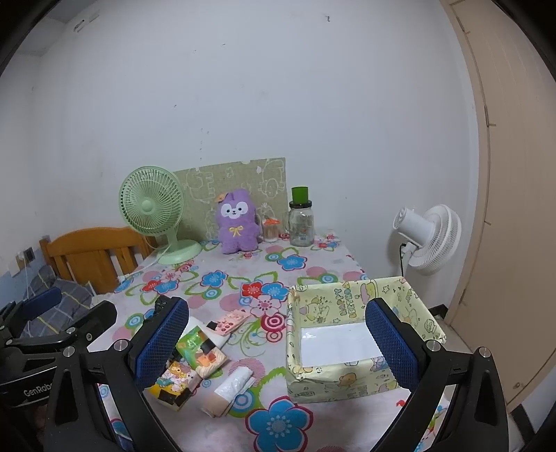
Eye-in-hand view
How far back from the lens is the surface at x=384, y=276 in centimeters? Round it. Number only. 92
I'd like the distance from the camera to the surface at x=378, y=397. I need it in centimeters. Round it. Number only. 21
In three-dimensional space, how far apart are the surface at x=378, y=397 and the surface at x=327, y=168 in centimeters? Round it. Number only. 71
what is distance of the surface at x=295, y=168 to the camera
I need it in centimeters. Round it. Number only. 73
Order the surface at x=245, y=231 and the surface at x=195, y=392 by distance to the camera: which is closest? surface at x=195, y=392
